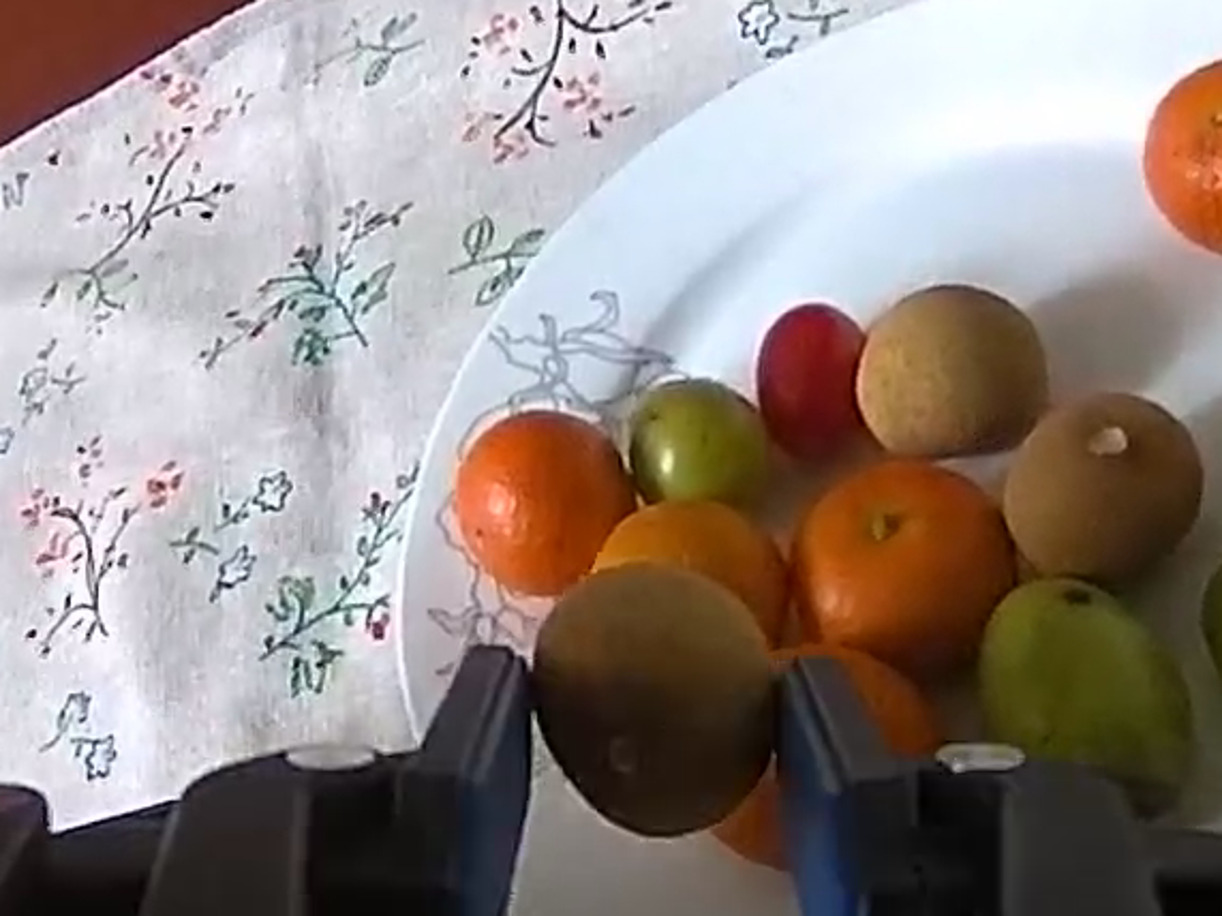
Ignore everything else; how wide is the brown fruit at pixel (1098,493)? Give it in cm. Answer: 2.8 centimeters
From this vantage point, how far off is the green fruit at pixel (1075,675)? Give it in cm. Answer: 19.4 centimeters
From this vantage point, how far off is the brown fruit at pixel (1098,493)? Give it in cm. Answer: 21.0 centimeters
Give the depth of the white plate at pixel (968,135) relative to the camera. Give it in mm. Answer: 293 millimeters
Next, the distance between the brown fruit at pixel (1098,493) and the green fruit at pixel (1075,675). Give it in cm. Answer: 2.8 centimeters
